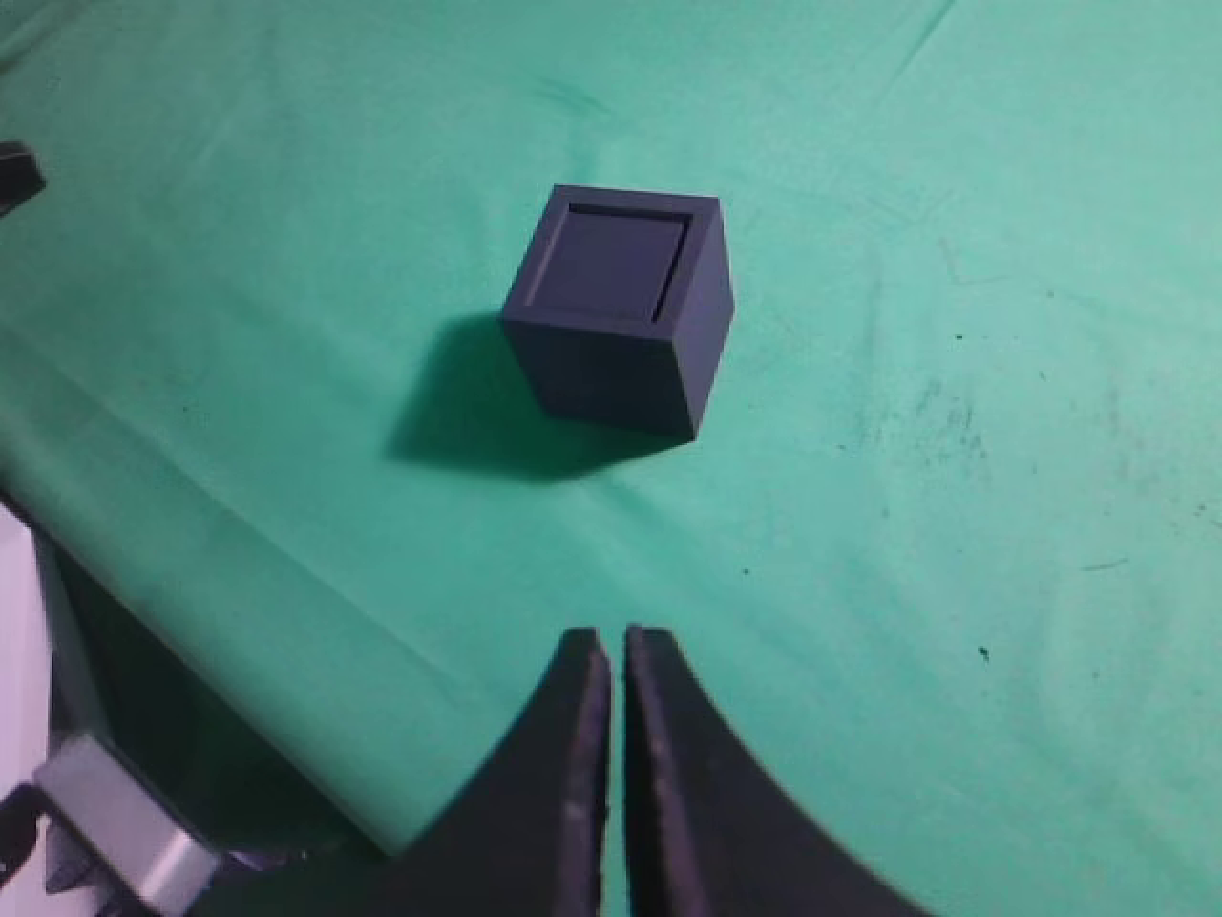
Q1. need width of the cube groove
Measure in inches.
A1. 2.2 in.

